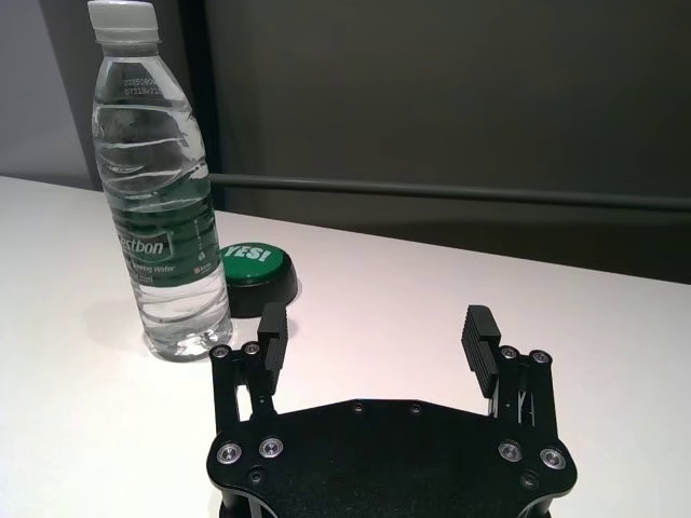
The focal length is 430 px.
[request] Give me the depth of pixel (653, 100). A rough figure will do.
[reply] 0.78 m
[request] Of pixel (557, 221) and the black-and-green push button @ (258, 276), which one is farther from the camera?
[reply] pixel (557, 221)
[request] between pixel (235, 190) and pixel (136, 286) which is further from camera
[reply] pixel (235, 190)
[request] What's the straight distance from the black-and-green push button @ (258, 276) over to pixel (235, 190)? A rough figure will do.
[reply] 0.76 m
[request] Relative to the camera, is pixel (149, 110) nearer than pixel (561, 228)?
[reply] yes
[request] Let me know the depth of pixel (510, 364). A rough figure will do.
[reply] 0.14 m
[request] Distance, pixel (557, 221) to pixel (136, 286)? A rough figure will do.
[reply] 0.92 m
